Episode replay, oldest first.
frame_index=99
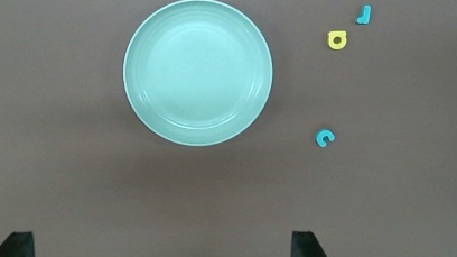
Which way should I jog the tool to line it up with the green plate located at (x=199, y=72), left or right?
It's right for the green plate located at (x=199, y=72).
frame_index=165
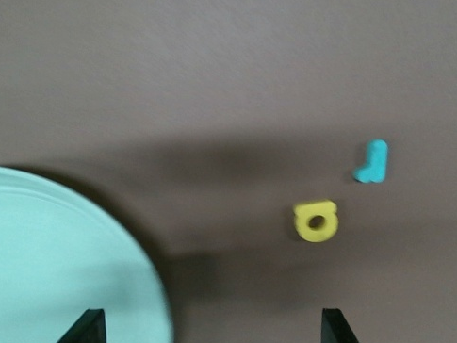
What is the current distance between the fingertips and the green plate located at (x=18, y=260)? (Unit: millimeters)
Estimated at 135 millimetres.
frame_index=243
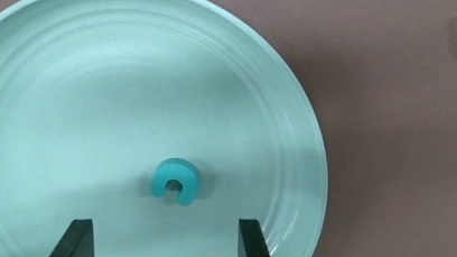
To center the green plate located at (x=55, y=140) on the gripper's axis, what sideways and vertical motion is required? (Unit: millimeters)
The offset is 61 millimetres left and 23 millimetres up.
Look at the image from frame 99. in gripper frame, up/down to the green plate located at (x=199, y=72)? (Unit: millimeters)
The green plate located at (x=199, y=72) is 30 millimetres up.
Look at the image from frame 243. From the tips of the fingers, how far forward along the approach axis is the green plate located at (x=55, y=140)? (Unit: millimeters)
66 millimetres or so.
